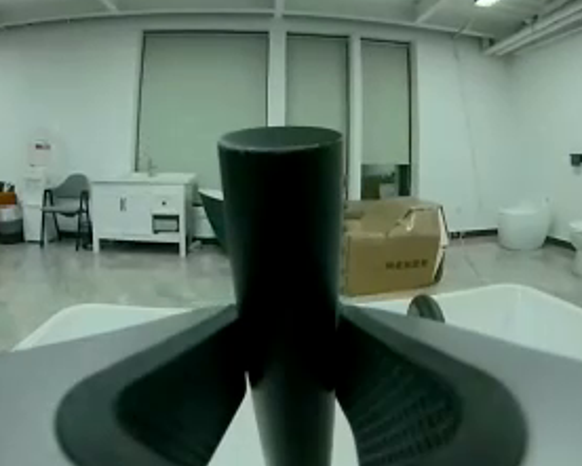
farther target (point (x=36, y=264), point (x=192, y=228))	point (x=192, y=228)
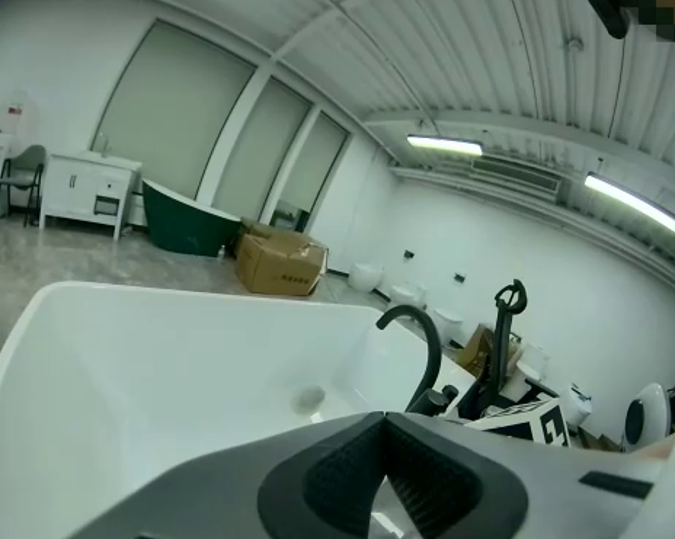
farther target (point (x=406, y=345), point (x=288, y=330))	point (x=406, y=345)
